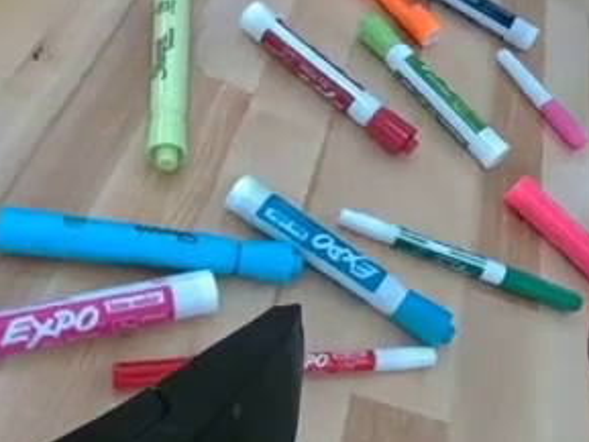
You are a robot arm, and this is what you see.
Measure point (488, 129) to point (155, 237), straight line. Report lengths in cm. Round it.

about 20 cm

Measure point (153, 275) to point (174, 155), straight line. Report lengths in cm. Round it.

about 6 cm

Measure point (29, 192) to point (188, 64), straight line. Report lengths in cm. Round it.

about 11 cm

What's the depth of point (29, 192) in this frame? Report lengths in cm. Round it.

about 30 cm

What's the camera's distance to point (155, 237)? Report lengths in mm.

about 283 mm

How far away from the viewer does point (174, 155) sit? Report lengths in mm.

about 315 mm

